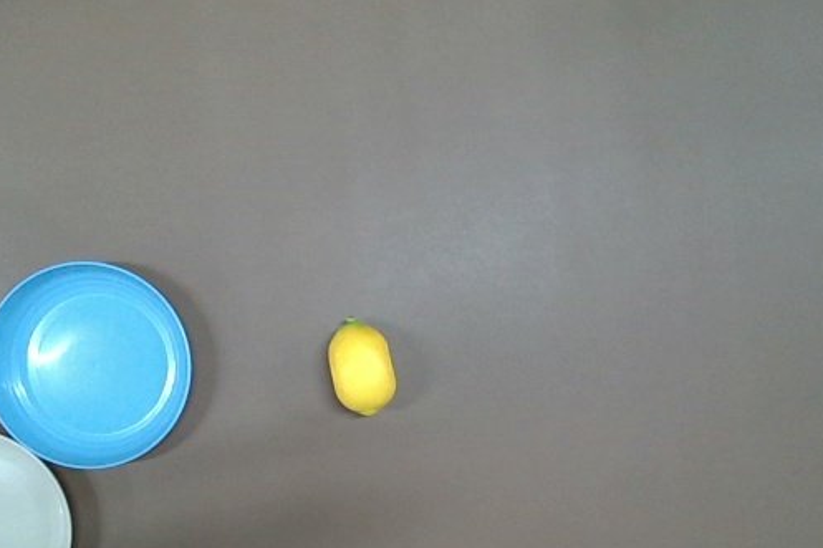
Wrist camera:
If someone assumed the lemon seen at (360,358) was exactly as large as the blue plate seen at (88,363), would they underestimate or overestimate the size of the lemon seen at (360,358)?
overestimate
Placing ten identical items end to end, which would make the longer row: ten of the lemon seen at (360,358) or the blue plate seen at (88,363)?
the blue plate
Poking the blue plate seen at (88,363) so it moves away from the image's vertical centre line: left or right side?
right
